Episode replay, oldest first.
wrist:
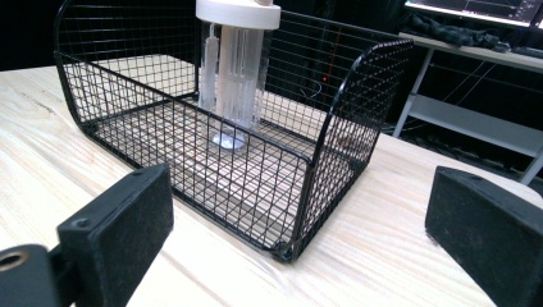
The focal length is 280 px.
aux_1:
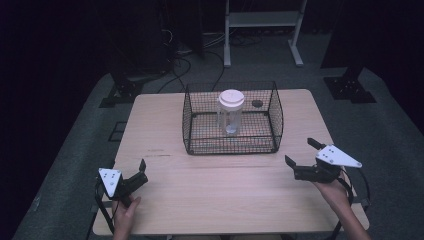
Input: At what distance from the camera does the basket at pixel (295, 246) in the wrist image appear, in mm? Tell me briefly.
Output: About 212 mm.
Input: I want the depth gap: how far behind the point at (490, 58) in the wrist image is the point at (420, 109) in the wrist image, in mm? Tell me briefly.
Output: Around 598 mm deeper.
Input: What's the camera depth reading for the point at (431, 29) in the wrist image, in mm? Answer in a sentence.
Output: That's 1267 mm.
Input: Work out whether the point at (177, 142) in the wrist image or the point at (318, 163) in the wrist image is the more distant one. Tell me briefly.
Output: The point at (177, 142) in the wrist image, I'd say.
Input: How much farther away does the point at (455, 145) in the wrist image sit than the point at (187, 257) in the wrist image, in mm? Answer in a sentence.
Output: Depth difference is 1711 mm.
